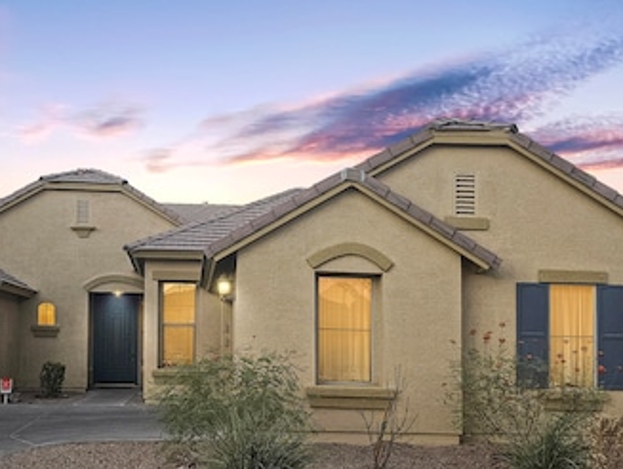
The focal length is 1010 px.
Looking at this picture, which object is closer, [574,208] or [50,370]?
[574,208]

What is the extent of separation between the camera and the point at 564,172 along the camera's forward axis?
15.7m

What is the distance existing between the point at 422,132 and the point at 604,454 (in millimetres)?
7291

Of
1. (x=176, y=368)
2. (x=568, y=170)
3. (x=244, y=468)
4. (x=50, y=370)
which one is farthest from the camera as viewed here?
(x=50, y=370)

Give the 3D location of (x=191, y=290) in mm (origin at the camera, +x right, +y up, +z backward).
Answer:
(-2641, -1230, -22118)

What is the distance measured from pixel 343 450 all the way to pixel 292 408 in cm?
186

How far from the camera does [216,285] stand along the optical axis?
1889 centimetres

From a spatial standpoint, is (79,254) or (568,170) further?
(79,254)

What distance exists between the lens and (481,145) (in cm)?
1585

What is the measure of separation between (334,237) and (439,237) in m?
1.51

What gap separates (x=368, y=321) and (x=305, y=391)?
1441 millimetres

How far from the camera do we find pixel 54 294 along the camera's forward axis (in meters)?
24.9

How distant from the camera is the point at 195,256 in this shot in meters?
20.4

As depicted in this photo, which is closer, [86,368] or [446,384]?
[446,384]

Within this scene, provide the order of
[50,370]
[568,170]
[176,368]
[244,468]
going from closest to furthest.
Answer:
[244,468]
[176,368]
[568,170]
[50,370]

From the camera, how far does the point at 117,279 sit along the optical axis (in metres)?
24.9

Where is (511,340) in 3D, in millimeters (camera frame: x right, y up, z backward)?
(2953, -1551, -15363)

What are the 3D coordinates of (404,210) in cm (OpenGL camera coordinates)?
(135, 35, -1475)

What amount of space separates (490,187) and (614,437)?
22.6 ft

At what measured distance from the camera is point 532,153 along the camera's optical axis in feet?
51.7

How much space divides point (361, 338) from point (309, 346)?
0.84 metres

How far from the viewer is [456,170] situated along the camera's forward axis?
1590cm

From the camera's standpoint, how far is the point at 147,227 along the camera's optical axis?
993 inches
